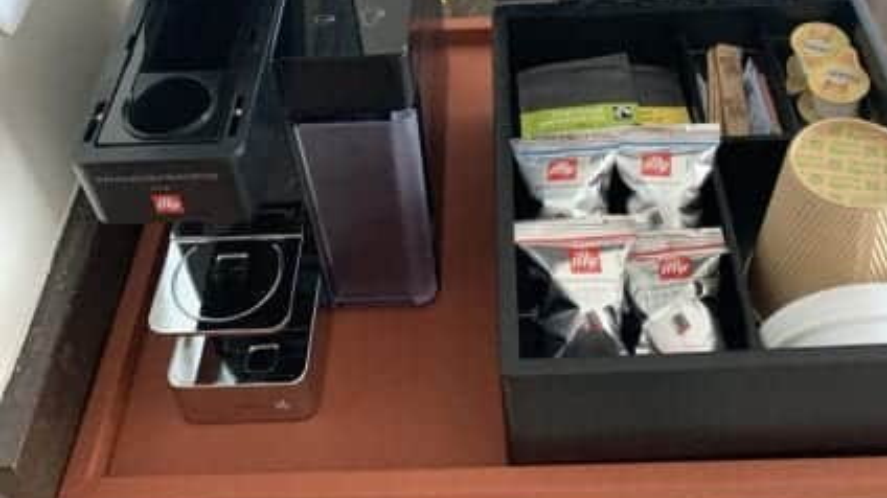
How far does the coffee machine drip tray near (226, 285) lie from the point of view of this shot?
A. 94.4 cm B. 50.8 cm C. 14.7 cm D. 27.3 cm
A. 94.4 cm
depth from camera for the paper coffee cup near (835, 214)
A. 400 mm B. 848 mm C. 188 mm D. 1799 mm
B. 848 mm
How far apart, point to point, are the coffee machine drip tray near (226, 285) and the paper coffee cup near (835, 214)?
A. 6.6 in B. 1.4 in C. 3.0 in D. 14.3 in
D. 14.3 in
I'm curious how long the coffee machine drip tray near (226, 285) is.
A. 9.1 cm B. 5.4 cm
A. 9.1 cm
